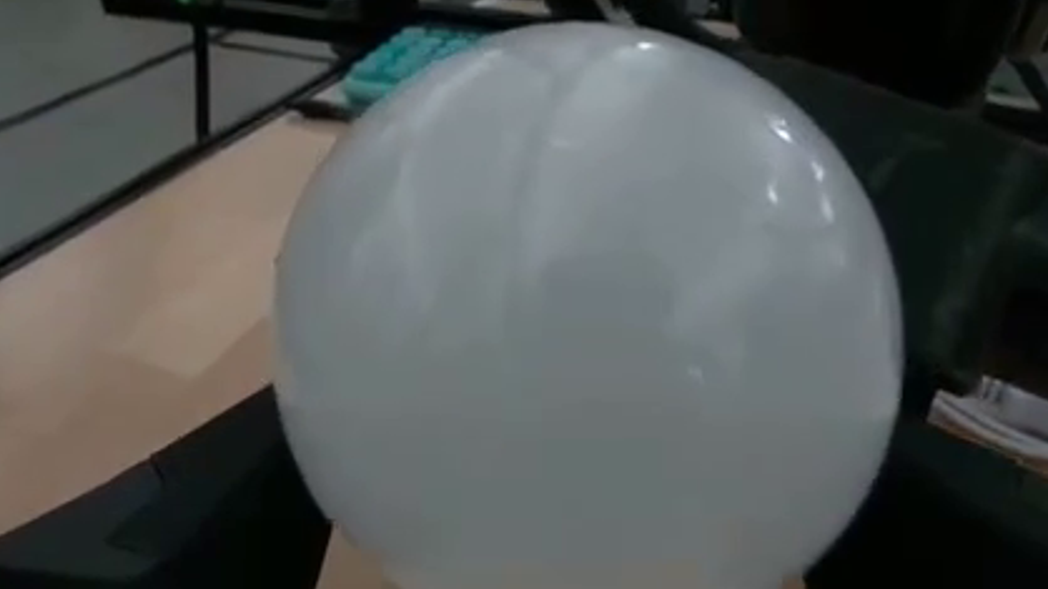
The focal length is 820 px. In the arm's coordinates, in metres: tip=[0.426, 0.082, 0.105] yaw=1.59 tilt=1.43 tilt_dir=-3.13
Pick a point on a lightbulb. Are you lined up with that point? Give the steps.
Lightbulb: pixel (592, 319)
Where the gripper would land if lowered straight down: below the image
Error right in the image ≈ -0.003 m
Error up in the image ≈ -0.042 m (measured in the arm's xy plane; from this camera angle, the point appears above the landing spot)
Image right, in the arm's axes = (cos(yaw), sin(yaw)) = (cos(1.59), sin(1.59)) = (-0.019, 1.000)
Image up, in the arm's axes = (-sin(yaw), cos(yaw)) = (-1.000, -0.019)
Move = error right · image right + error up · image up = -0.003 · (-0.019, 1.000) + (-0.042) · (-1.000, -0.019) = (0.042, -0.002) m
Goal = tip + move = (0.426, 0.082) + (0.042, -0.002) = (0.468, 0.080) m
Length of the move = √(0.042² + (-0.002)²) = 0.042 m
Lined up (within 0.02 m)? 0.042 ≥ 0.02, so no
